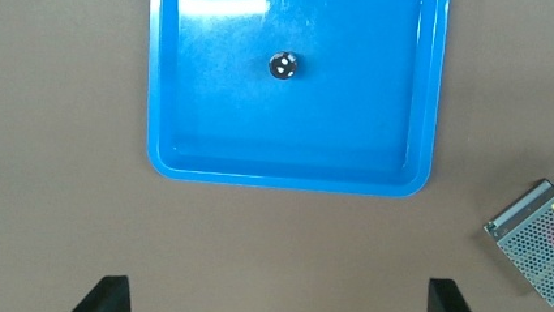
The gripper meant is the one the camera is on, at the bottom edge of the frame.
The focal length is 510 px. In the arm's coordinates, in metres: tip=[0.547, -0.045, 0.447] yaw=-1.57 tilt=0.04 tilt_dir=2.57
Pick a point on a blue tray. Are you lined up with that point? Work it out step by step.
Blue tray: pixel (296, 67)
Where the gripper would land: (309, 122)
Offset right in the picture ≈ -0.012 m
Offset up in the picture ≈ 0.067 m
Picture right, in the arm's axes = (cos(yaw), sin(yaw)) = (cos(-1.57), sin(-1.57)) = (0.001, -1.000)
Picture up, in the arm's axes = (-sin(yaw), cos(yaw)) = (1.000, 0.001)
Move = offset right * picture right + offset up * picture up = -0.012 * (0.001, -1.000) + 0.067 * (1.000, 0.001) = (0.067, 0.012) m
New position = tip + move = (0.547, -0.045) + (0.067, 0.012) = (0.614, -0.033) m
Distance to move = sqrt(0.067^2 + 0.012^2) = 0.068 m
Lined up (within 0.02 m)? 0.068 >= 0.02, so no
